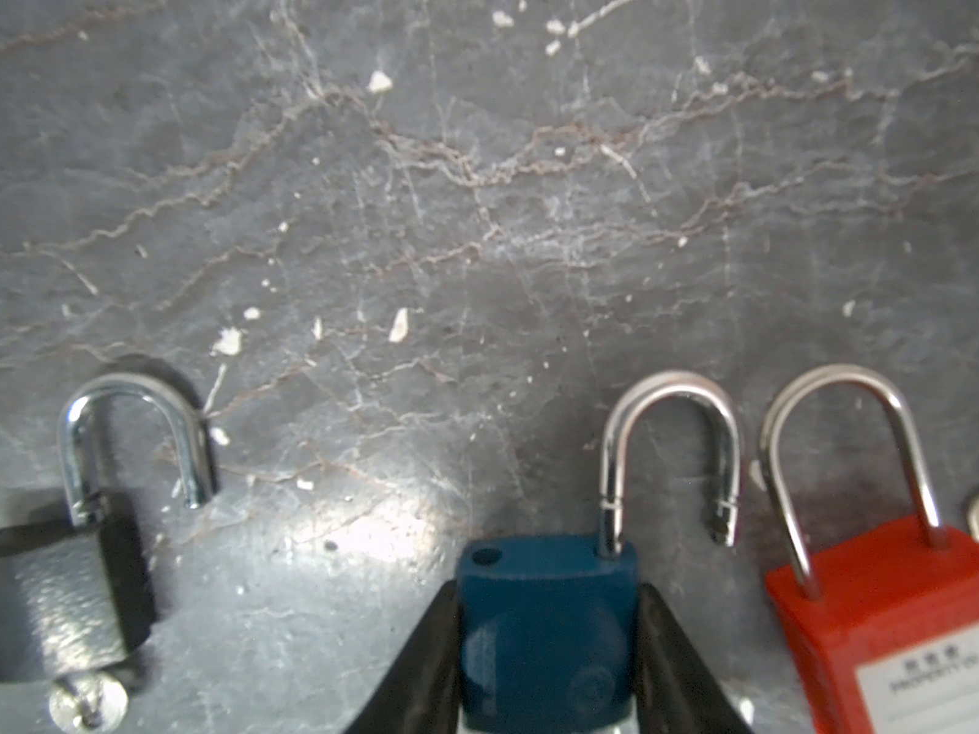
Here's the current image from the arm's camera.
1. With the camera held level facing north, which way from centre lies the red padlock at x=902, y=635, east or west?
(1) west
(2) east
2
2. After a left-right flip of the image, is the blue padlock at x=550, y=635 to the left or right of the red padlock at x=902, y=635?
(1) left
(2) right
2
